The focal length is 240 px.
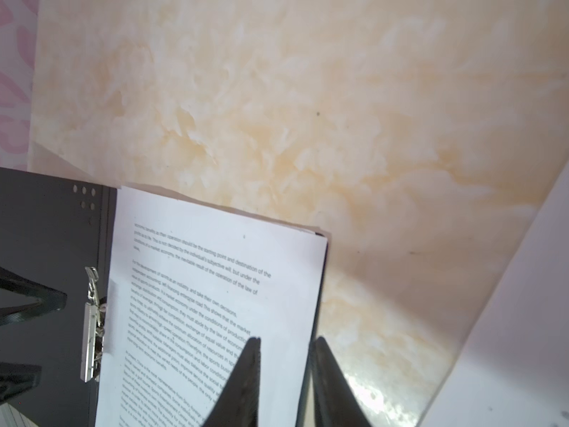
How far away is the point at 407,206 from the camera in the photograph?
0.361ft

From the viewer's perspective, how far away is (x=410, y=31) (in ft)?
0.36

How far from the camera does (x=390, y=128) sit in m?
0.11

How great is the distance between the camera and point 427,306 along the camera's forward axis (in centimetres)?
10.6

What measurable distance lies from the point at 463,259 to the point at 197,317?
169 mm

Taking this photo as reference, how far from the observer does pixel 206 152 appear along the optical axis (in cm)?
17.6

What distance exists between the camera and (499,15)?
93mm

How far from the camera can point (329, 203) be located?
0.13 meters

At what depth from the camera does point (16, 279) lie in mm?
200

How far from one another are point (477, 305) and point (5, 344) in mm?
526

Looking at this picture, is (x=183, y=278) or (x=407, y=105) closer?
(x=407, y=105)

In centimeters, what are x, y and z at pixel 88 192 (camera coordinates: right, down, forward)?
(-21.6, -2.1, 26.2)

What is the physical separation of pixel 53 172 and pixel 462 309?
0.46m

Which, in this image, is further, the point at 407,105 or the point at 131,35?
the point at 131,35

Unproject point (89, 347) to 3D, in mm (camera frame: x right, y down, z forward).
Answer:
(-180, 116, 221)

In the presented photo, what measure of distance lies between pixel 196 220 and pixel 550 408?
197 millimetres

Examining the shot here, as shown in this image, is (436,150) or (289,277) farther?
(289,277)

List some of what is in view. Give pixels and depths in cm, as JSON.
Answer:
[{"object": "metal clip", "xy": [92, 333], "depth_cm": 22.1}]
